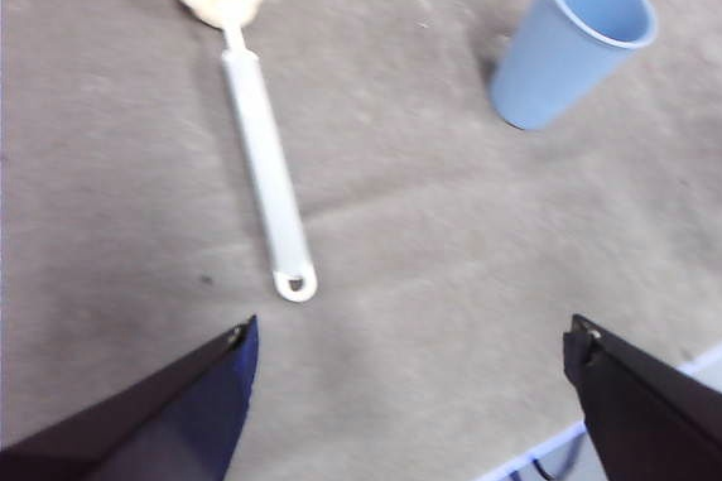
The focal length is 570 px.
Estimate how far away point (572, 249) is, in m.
0.410
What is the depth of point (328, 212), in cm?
35.2
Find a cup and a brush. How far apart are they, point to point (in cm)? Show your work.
Cup: pixel (567, 42), depth ≈ 35.3 cm
Brush: pixel (254, 106), depth ≈ 34.5 cm
Offset in the image plane ≈ 19.5 cm
Depth offset = 35.3 - 34.5 = 0.8 cm
Straight-line distance = √(offset in the image plane² + depth offset²) = √(19.5² + 0.8²) = 19.5 cm
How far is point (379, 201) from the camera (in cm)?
37.0
